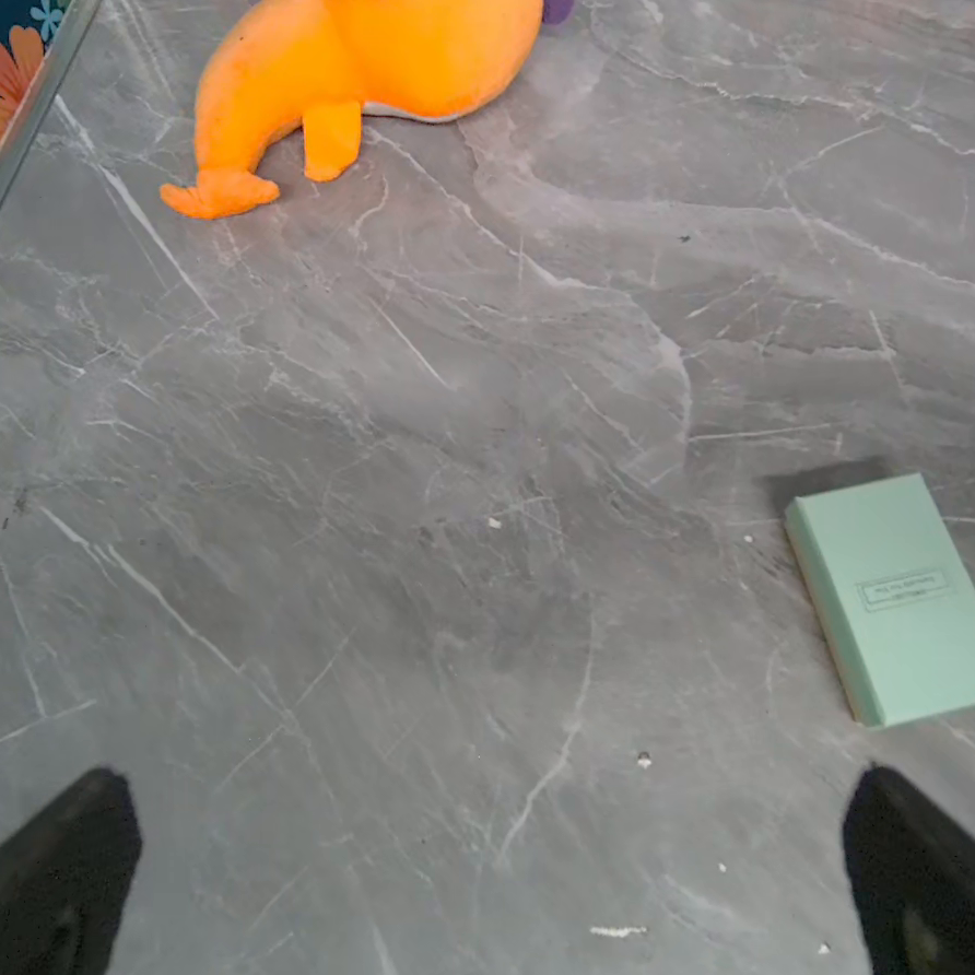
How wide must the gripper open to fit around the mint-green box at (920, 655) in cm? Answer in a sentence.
For the mint-green box at (920, 655), the width is 5.5 cm.
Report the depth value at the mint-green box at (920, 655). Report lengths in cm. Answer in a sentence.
Measured from the camera, the mint-green box at (920, 655) is 26.0 cm away.
